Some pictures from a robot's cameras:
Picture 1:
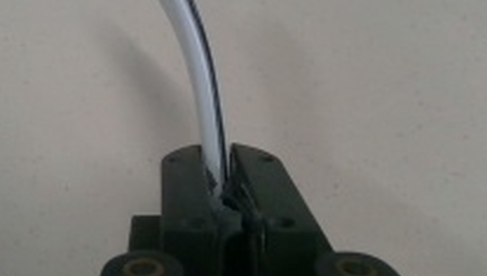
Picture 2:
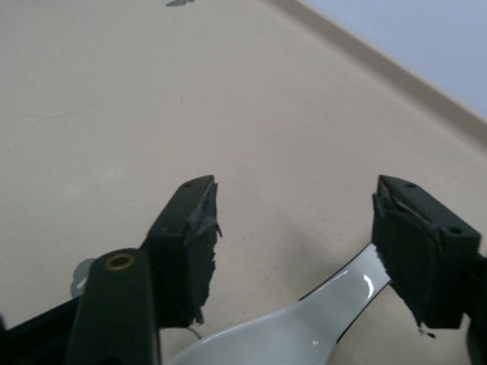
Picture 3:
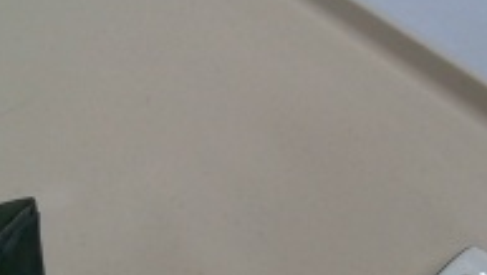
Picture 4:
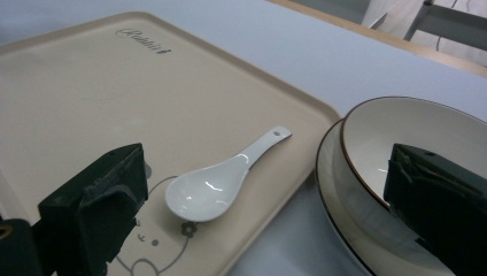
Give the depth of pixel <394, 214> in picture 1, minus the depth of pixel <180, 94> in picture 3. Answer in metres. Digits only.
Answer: -0.087
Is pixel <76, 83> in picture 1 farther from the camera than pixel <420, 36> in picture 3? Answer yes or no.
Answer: no
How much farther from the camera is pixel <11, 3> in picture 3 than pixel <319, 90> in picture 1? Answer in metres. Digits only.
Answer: 0.116
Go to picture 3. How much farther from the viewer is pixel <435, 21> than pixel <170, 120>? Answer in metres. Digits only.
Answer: 0.046
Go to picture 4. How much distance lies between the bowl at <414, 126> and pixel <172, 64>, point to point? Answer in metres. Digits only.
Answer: 0.268
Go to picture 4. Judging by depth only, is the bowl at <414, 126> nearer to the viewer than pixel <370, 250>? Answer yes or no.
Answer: no
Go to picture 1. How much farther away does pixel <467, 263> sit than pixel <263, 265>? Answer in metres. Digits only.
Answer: 0.056
